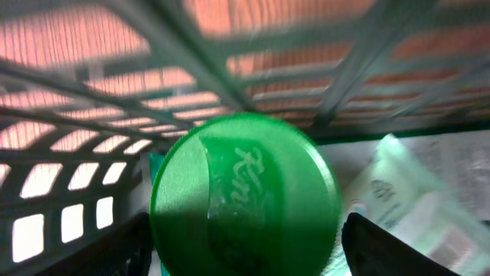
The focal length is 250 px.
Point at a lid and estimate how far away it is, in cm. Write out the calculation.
Location: (246, 205)
Edge pixels: (151, 195), (338, 194)
Span in pixels = sqrt((338 - 151)^2 + (195 - 194)^2) = 187 px
True span ≈ 6.3 cm
Distance from the camera = focal length * true span / span in pixels = 250 * 6.3 / 187 = 8.4 cm
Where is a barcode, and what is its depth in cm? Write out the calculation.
Location: (455, 250)
Edge pixels: (442, 241), (465, 260)
Span in pixels = sqrt((465 - 442)^2 + (260 - 241)^2) = 30 px
True span ≈ 1.5 cm
Distance from the camera = focal length * true span / span in pixels = 250 * 1.5 / 30 = 12.5 cm
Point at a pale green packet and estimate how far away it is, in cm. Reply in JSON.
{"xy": [395, 194], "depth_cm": 13.6}
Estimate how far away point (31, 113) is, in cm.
8.4
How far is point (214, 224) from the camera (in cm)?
8.3
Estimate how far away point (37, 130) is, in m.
0.095
